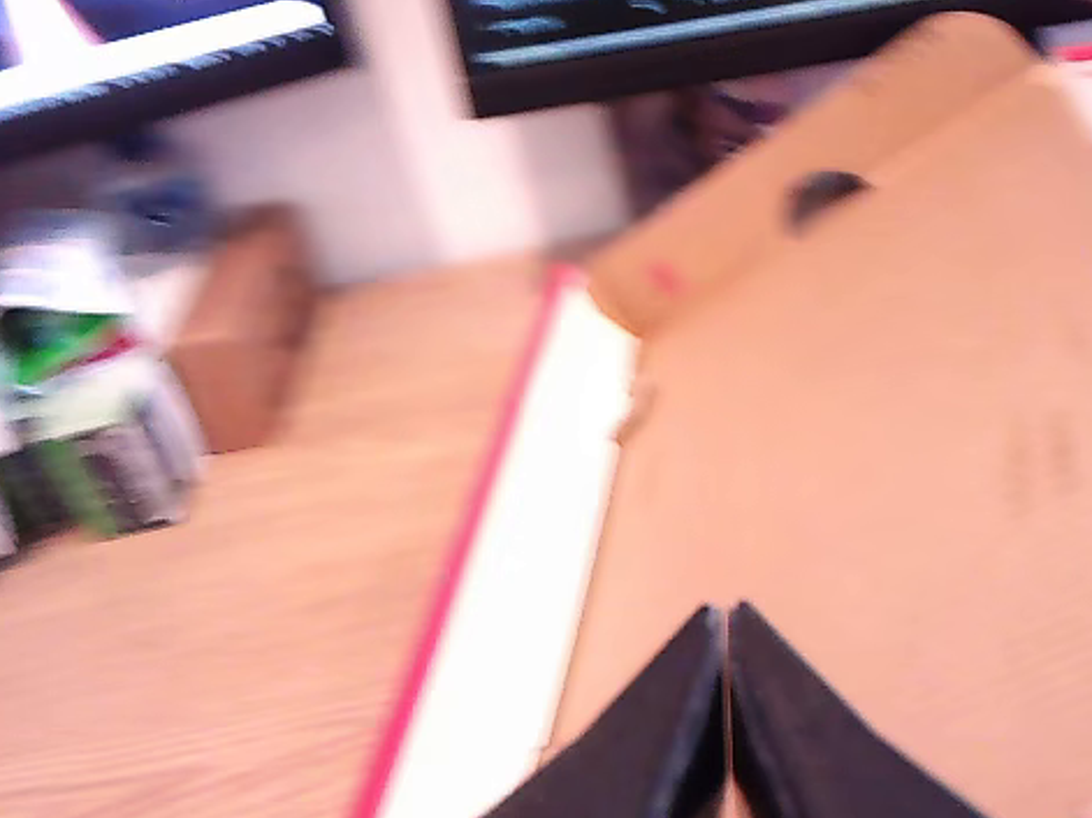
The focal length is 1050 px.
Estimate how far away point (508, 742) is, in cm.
26.8
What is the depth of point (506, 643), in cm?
28.7
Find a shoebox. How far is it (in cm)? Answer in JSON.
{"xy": [242, 337], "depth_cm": 45.4}
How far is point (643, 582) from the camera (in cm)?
30.9
